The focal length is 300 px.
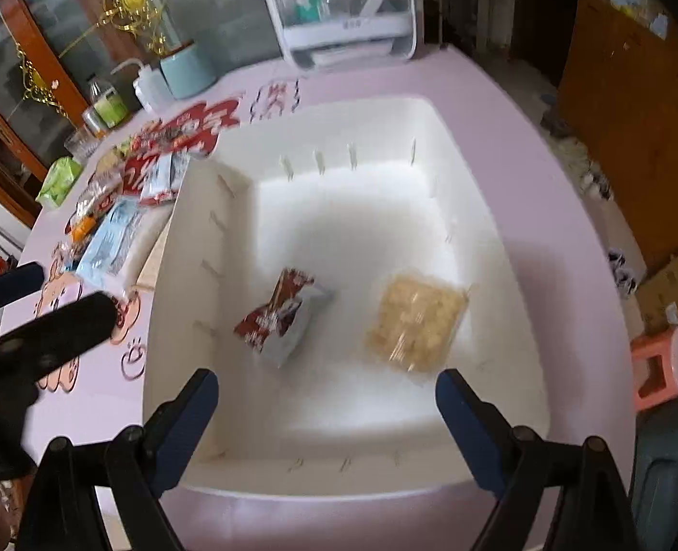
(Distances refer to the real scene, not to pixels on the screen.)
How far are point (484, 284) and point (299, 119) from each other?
229 millimetres

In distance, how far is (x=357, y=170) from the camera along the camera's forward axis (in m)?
0.322

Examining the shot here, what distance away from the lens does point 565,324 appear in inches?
8.52

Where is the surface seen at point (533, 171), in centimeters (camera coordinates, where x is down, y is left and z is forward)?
(-13.6, -25.1, 30.2)

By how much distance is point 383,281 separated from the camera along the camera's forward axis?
0.260m

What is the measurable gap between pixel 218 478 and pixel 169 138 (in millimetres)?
523

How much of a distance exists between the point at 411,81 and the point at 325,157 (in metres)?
0.276

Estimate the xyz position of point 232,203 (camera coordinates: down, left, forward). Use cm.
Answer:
(-8.6, 12.4, 32.0)

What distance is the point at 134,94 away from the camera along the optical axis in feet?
1.849

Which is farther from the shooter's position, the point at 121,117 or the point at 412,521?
the point at 121,117

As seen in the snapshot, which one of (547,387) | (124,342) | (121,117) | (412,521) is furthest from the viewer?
(121,117)

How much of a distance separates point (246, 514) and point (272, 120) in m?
0.370

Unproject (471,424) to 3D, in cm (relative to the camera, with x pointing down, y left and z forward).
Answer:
(4.7, -4.3, 7.8)

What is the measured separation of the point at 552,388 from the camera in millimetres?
194

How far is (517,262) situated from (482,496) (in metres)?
0.217

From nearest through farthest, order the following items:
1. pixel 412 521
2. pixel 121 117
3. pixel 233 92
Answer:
pixel 412 521 → pixel 233 92 → pixel 121 117

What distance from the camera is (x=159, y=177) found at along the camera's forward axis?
319mm

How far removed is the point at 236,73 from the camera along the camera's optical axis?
55.3 cm

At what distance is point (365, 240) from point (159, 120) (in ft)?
1.927

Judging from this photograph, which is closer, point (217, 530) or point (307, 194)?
point (217, 530)

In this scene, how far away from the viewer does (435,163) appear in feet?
0.862

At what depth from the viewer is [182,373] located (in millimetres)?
194
